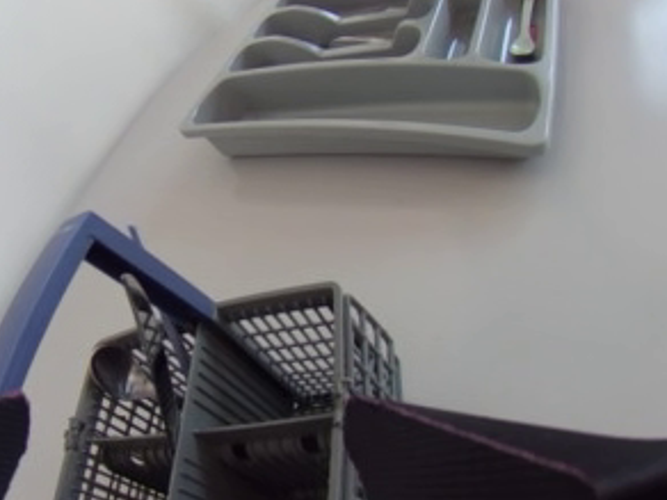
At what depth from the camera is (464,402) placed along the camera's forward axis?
0.958 ft

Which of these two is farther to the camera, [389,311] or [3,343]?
[389,311]

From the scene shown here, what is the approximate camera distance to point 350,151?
46.0cm

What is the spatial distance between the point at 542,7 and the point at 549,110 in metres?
0.19

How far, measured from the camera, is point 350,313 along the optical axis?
0.751ft

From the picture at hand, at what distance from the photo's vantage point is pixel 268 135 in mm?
462

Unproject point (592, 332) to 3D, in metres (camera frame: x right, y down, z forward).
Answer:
(0.160, 0.045, 0.284)

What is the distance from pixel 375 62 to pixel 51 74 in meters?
0.46

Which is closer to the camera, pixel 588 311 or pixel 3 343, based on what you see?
pixel 3 343

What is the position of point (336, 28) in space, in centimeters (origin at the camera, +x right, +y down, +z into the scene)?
(1.6, -26.0, 57.7)

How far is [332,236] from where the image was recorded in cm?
41.5

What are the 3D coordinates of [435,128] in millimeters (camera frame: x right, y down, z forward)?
(79, -89, 379)

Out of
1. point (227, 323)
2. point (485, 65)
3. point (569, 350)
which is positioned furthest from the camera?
point (485, 65)

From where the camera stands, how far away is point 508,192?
0.37m

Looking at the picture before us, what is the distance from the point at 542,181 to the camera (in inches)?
14.26

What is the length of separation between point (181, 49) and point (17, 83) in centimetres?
31.1

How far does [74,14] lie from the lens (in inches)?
24.93

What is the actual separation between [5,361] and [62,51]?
654 mm

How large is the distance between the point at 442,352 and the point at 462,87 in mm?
231

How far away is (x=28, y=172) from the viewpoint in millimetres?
603

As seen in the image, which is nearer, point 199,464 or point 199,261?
point 199,464

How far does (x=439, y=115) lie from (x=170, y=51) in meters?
0.54

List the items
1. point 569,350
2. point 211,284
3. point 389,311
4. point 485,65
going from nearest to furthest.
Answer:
point 569,350 → point 389,311 → point 485,65 → point 211,284
